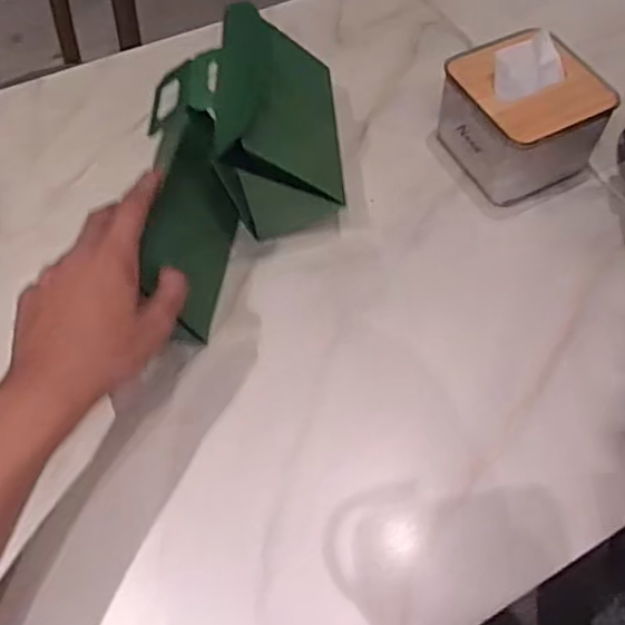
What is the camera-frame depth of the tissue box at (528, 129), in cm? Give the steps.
Opposite edges: (468, 50), (577, 175)
True size across the line of sight ≈ 14.6 cm
Size in the image = √((577 − 468)² + (175 − 50)²) = 166 px
Focal length ≈ 690 px
Depth = focal length × true size ÷ size in the image = 690 × 14.6 ÷ 166 = 60.7 cm
